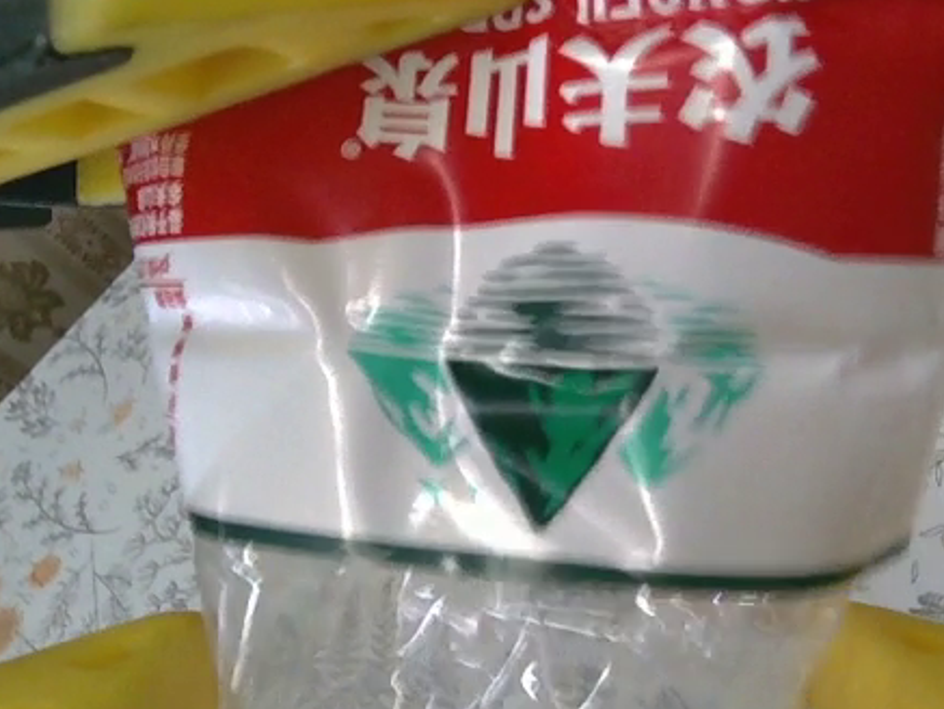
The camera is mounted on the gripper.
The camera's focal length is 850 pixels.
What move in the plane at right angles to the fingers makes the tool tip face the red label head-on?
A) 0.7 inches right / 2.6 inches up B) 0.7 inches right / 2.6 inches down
A
